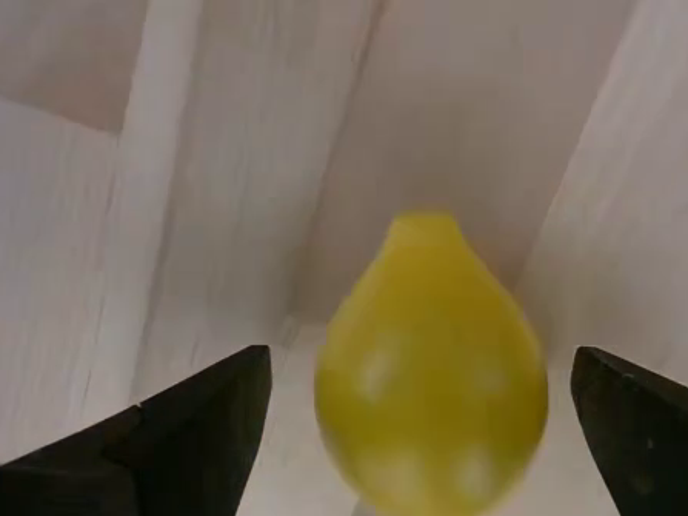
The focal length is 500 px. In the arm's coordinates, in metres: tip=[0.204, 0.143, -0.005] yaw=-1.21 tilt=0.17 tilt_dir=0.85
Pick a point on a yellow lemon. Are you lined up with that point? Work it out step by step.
Yellow lemon: at (431, 378)
Going straight down, the gripper lands at: (426, 369)
Error right in the image: about 0.001 m
Error up in the image: about 0.008 m
Image right, in the arm's axes = (cos(yaw), sin(yaw)) = (cos(-1.21), sin(-1.21)) = (0.353, -0.936)
Image up, in the arm's axes = (-sin(yaw), cos(yaw)) = (0.936, 0.353)
Move = error right * image right + error up * image up = 0.001 * (0.353, -0.936) + 0.008 * (0.936, 0.353) = (0.008, 0.002) m
Target = tip + move = (0.204, 0.143) + (0.008, 0.002) = (0.212, 0.145) m
Length of the move = sqrt(0.008^2 + 0.002^2) = 0.008 m
Lined up (within 0.02 m)? 0.008 < 0.02, so yes
